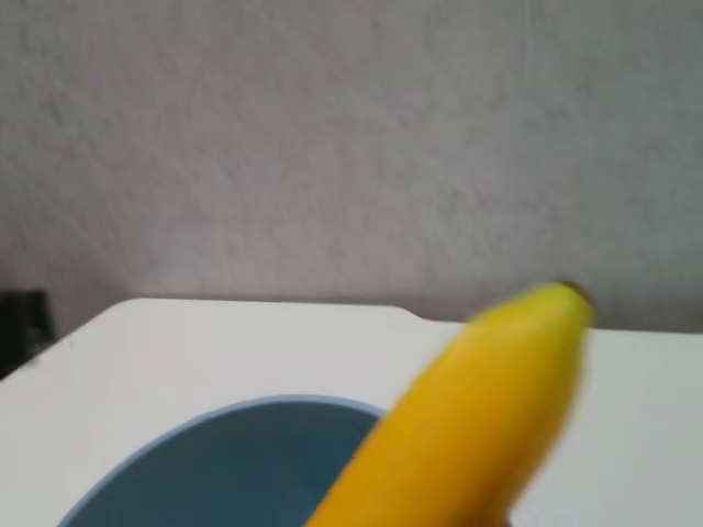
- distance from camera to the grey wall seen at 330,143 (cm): 61.2
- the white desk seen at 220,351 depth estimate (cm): 65.7
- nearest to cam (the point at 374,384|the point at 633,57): point at 633,57
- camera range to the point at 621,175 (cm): 49.8
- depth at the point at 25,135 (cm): 82.4
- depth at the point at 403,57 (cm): 54.0
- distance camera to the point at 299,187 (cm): 65.4
